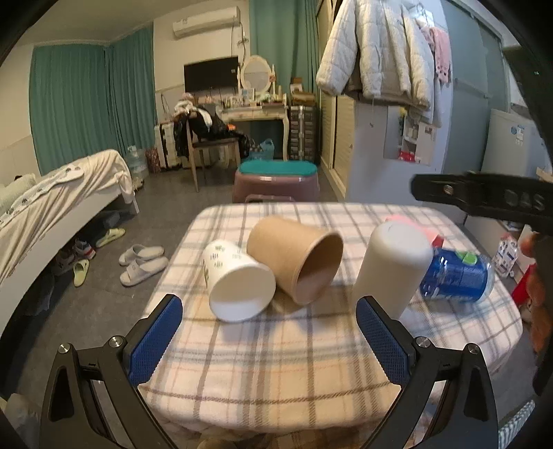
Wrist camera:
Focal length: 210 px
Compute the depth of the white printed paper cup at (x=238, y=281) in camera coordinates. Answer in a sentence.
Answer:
The white printed paper cup at (x=238, y=281) sits about 201 mm away.
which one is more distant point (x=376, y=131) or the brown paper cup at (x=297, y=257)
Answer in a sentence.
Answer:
Point (x=376, y=131) is deeper.
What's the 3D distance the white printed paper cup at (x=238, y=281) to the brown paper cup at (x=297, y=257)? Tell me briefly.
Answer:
Around 60 mm, point to point.
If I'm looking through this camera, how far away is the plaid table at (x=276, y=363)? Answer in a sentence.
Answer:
That's 178 mm.
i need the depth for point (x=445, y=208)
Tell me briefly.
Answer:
1247 mm, roughly.
